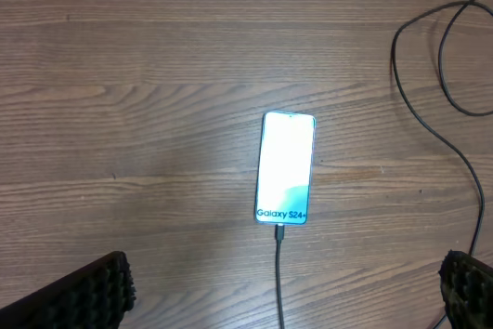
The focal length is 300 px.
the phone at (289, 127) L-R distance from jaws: 1.8 cm to the right
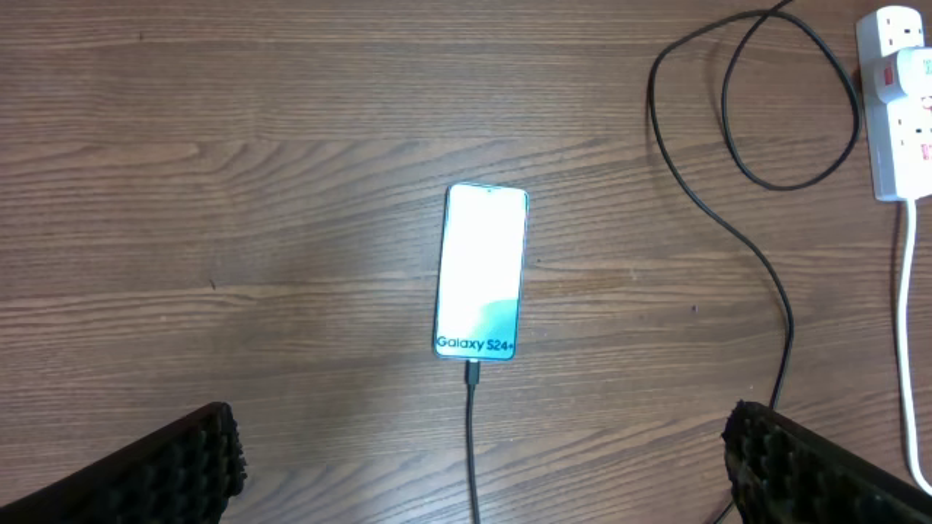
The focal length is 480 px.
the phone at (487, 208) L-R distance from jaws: 1.8 cm to the right
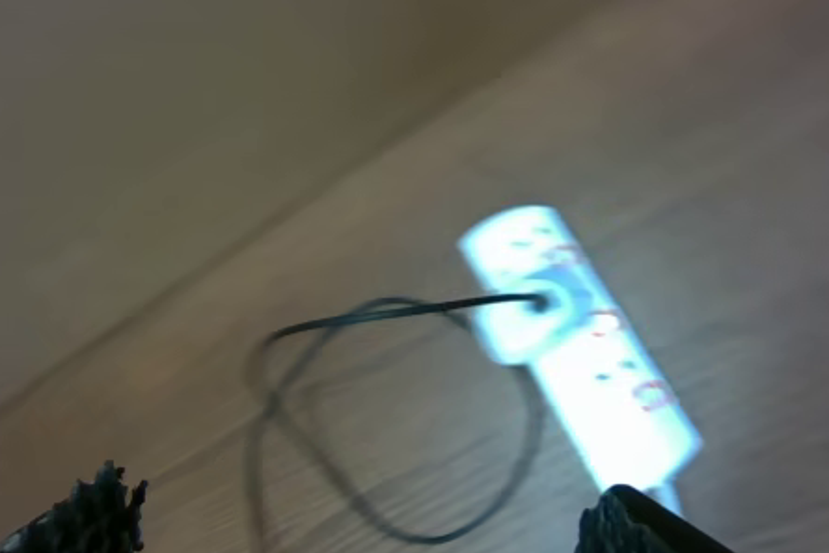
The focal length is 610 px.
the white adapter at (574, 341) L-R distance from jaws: 13.3 cm to the right
